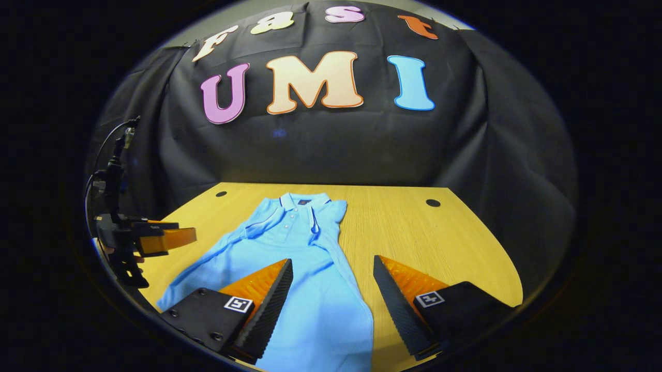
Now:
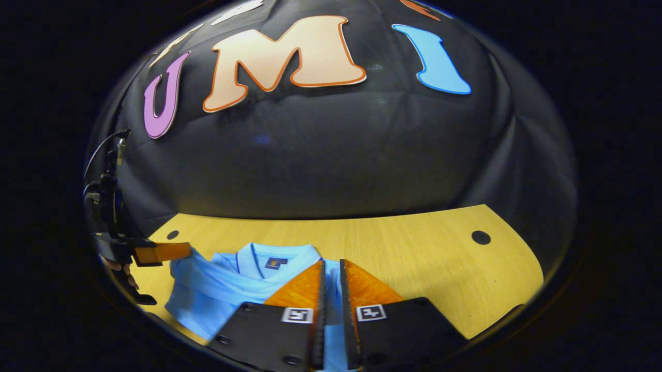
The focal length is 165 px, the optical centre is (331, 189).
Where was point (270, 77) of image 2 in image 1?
[310, 99]
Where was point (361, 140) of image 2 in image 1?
[357, 139]
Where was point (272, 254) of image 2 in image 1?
[302, 198]
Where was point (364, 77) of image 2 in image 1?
[361, 103]
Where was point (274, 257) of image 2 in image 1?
[303, 199]
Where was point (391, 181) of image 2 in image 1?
[374, 163]
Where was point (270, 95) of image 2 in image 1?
[309, 109]
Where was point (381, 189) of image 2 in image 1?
[368, 168]
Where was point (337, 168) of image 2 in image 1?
[343, 154]
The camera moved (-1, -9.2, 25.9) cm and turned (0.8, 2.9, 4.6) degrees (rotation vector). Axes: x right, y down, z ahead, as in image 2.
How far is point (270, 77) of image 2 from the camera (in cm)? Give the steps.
In image 1: (310, 99)
Lens distortion: too large to triangulate
Depth ≈ 23.2 cm
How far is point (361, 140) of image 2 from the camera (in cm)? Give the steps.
In image 1: (357, 139)
Lens distortion: too large to triangulate
Depth ≈ 30.2 cm
